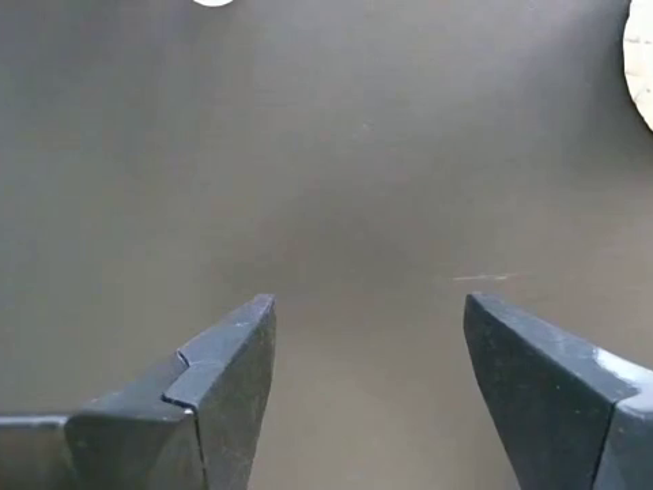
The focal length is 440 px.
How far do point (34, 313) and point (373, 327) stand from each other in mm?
164

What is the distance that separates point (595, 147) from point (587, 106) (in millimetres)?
21

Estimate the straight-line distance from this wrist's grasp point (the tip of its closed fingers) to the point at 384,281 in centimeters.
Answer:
10.8

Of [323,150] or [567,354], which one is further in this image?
[323,150]

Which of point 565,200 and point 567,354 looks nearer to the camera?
point 567,354

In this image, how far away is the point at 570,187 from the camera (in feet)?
0.71

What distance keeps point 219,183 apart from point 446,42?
129 millimetres

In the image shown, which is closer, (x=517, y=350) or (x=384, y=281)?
(x=517, y=350)

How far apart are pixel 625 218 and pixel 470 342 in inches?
6.44

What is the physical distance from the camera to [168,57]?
0.695ft

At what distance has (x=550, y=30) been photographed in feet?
0.70

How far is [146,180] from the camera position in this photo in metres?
0.21

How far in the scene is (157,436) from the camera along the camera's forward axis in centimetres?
4.7

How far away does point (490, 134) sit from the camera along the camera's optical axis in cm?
21.4

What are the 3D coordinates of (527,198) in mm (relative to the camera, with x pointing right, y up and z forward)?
(99, 23, 215)

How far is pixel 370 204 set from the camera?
0.705ft

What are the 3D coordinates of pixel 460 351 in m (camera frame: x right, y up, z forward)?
(0.067, -0.053, 0.217)

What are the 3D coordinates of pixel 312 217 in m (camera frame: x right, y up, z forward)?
(-0.007, 0.013, 0.215)

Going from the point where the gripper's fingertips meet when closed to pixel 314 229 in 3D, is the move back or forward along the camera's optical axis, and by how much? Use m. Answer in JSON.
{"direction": "forward", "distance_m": 0.106}

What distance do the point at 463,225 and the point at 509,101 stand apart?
0.212ft

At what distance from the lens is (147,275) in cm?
21.5

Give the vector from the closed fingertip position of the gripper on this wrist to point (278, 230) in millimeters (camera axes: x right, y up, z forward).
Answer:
(-37, 26, 106)

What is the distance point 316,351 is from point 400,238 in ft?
0.23

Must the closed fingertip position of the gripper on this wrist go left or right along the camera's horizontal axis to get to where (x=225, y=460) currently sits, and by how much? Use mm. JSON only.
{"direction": "left", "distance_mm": 30}

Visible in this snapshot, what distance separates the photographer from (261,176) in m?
0.21
